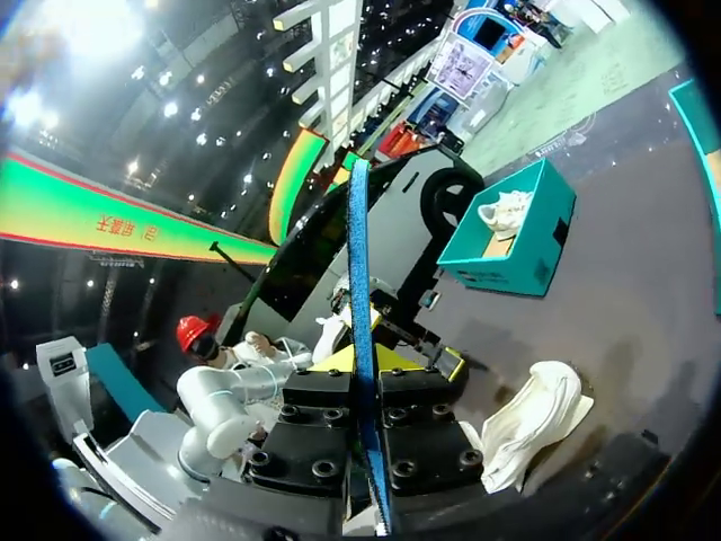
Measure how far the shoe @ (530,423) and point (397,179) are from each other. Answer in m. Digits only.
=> 2.84
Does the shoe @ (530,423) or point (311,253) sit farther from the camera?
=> point (311,253)
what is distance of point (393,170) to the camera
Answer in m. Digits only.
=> 2.82
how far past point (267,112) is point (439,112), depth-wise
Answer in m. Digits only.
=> 1.11
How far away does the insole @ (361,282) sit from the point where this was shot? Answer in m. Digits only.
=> 0.09
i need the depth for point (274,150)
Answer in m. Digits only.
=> 6.11
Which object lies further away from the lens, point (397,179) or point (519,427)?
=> point (397,179)
